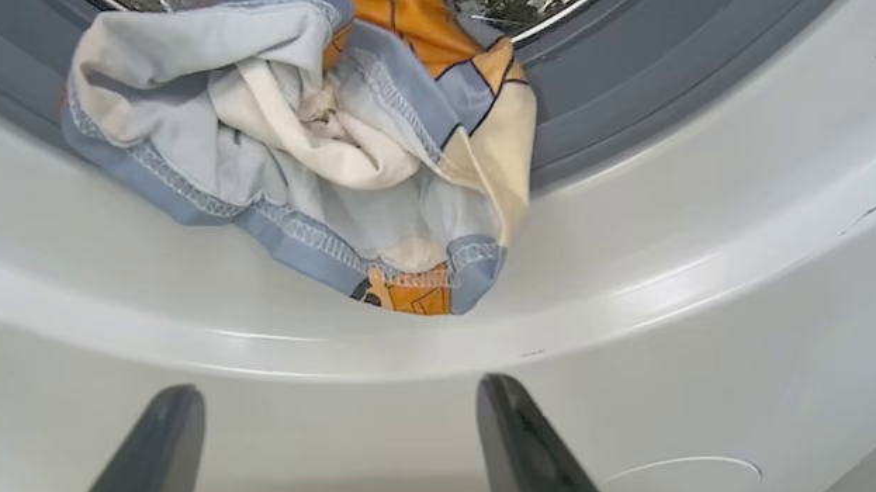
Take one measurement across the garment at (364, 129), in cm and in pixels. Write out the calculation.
True size ≈ 13.7 cm
Opposite edges: (102, 14), (528, 202)
Size in the image = √((528 − 102)² + (202 − 14)²) = 466 px
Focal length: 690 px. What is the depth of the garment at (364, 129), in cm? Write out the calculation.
Depth = focal length × true size / size in the image = 690 × 13.7 / 466 = 20.3 cm
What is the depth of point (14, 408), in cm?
31.1
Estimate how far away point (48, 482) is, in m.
0.373
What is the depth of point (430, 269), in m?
0.239
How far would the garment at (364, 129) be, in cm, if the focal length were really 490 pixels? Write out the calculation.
Depth = focal length × true size / size in the image = 490 × 13.7 / 466 = 14.4 cm
